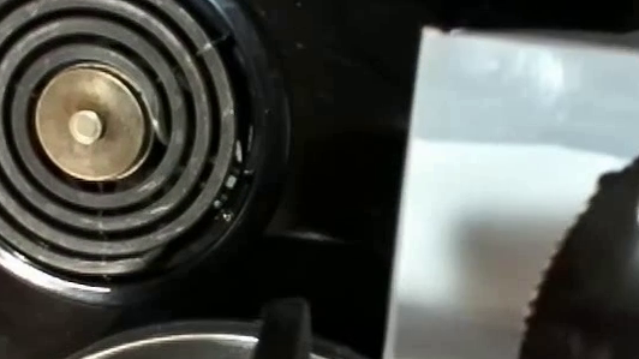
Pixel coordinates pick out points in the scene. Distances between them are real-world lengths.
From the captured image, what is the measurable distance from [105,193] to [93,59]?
0.066m

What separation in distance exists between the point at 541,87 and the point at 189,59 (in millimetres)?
281

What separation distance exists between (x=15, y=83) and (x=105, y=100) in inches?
1.83

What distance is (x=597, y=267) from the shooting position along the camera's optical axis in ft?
0.559

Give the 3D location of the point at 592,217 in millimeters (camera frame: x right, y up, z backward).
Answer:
(54, -7, -169)

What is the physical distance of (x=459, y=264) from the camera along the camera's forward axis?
0.581ft

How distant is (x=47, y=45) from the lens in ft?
1.430

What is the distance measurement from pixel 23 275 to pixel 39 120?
0.087 m

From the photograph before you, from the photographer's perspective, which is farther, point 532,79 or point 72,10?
point 72,10

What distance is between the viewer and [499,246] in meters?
0.175

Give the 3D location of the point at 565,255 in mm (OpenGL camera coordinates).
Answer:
(49, -15, -172)

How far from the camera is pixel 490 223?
174 millimetres

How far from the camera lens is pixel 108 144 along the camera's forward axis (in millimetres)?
438

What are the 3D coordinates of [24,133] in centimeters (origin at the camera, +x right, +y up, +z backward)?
(-14.2, 2.1, -44.4)

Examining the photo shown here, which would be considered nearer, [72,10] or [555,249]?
[555,249]

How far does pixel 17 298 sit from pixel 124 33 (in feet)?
0.513

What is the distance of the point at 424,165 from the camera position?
6.84 inches

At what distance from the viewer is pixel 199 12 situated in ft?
1.408

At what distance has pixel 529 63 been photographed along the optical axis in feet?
0.540

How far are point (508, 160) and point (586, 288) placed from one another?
3.0 cm
